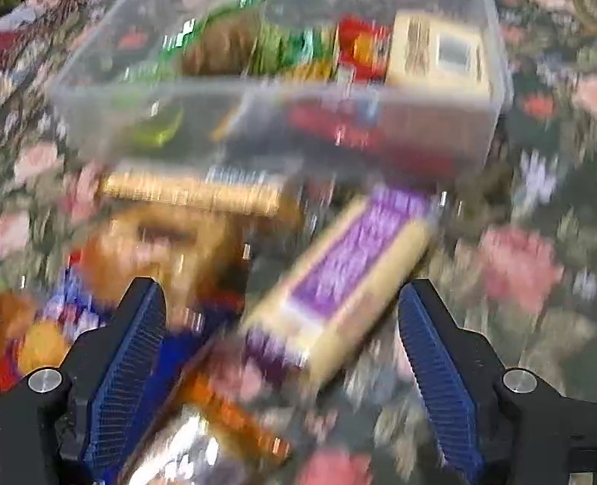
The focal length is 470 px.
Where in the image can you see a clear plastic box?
(490, 29)

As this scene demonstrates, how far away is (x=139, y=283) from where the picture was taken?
11.0cm

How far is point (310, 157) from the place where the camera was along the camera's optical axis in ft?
0.811

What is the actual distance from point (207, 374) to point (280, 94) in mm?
132

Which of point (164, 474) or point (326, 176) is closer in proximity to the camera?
point (164, 474)

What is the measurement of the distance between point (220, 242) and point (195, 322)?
0.050 m

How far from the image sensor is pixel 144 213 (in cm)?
20.9

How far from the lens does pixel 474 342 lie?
9.1 centimetres

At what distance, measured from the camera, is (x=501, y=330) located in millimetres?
198

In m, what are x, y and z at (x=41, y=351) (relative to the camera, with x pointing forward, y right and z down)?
(0.158, -0.097, 0.045)

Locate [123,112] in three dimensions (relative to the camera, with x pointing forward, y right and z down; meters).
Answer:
(0.239, -0.097, -0.070)

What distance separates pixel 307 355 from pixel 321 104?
0.368 feet

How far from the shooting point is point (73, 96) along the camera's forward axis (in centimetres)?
23.5

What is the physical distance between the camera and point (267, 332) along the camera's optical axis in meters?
0.190

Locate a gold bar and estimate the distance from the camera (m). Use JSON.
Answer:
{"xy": [193, 192], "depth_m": 0.234}

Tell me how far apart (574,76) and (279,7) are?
225mm

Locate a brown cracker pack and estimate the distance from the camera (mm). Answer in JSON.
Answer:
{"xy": [170, 484], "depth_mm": 151}

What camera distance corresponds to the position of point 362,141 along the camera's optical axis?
0.228 meters

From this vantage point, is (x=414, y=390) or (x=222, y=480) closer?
(x=222, y=480)
